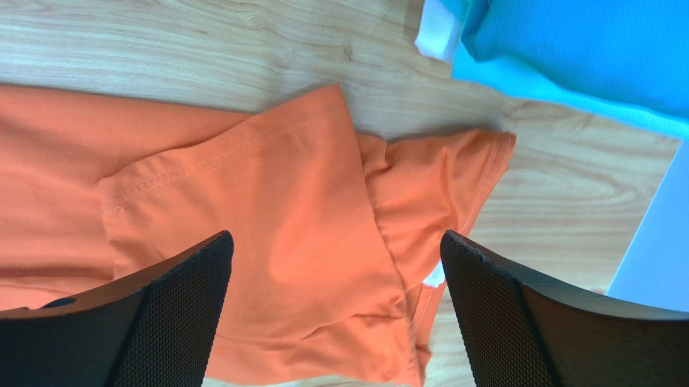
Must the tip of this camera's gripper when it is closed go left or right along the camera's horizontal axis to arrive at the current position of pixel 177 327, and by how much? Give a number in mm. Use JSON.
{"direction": "left", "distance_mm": 45}

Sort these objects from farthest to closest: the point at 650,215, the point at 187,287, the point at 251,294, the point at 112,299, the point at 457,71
the point at 650,215 → the point at 251,294 → the point at 457,71 → the point at 187,287 → the point at 112,299

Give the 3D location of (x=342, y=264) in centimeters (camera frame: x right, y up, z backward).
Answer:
(0.2, -5.5, -26.4)

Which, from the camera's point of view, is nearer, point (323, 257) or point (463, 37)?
point (463, 37)

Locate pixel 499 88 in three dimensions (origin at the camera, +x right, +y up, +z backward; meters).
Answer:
(0.088, 0.057, -0.190)

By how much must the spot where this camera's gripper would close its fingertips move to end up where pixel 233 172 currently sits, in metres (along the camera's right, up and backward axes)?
(-0.067, 0.030, -0.070)

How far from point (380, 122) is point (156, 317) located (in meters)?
0.178

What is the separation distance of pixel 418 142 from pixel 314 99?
78 mm

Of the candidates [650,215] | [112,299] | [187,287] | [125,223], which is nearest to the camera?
[112,299]

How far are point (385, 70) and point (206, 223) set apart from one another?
0.151 m

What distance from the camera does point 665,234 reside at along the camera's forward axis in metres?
0.319

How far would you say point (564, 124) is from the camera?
10.30 inches

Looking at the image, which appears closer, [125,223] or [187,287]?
[187,287]

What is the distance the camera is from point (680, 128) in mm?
195

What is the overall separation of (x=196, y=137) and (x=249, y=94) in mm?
41

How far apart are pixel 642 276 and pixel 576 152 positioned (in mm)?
166

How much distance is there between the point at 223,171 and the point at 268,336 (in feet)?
0.462

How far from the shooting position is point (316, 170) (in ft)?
0.759

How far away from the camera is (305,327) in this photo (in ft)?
0.917

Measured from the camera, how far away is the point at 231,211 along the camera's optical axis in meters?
0.229

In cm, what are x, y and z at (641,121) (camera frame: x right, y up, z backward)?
(17.1, 4.0, -19.4)

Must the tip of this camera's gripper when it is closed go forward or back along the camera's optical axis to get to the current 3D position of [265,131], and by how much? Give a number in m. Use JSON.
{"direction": "forward", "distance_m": 0.065}

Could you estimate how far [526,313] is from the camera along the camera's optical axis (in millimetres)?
80

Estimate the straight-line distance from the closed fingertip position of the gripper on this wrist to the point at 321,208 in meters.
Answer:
0.094

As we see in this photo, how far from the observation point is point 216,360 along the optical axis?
10.71 inches

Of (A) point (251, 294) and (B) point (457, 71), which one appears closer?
(B) point (457, 71)

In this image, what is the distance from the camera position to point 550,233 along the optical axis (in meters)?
0.301
